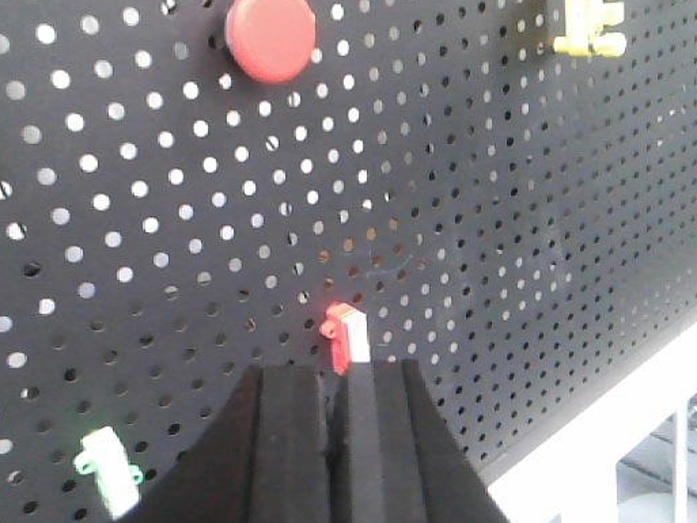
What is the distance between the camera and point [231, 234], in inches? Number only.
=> 11.7
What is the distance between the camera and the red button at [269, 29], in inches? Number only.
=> 10.0
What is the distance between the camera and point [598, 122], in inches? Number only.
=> 17.4
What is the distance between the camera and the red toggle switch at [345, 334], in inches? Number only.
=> 13.0
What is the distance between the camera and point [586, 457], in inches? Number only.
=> 19.9
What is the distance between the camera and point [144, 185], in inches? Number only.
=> 10.5
